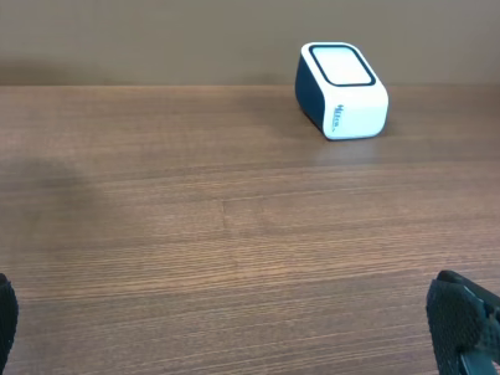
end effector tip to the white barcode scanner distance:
421 mm
